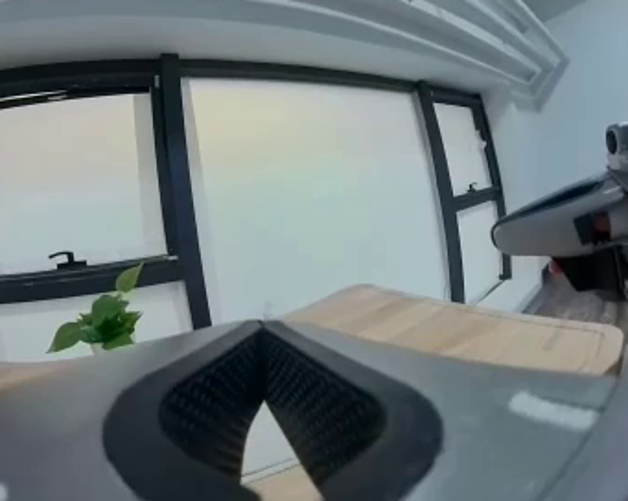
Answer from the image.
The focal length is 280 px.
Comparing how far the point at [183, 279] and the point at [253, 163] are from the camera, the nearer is the point at [183, 279].
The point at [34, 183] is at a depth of 68.5 cm.
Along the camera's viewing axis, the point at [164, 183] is 92.5 cm out.
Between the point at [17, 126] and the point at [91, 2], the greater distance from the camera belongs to the point at [17, 126].
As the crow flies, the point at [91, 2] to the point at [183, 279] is 105.5 cm.
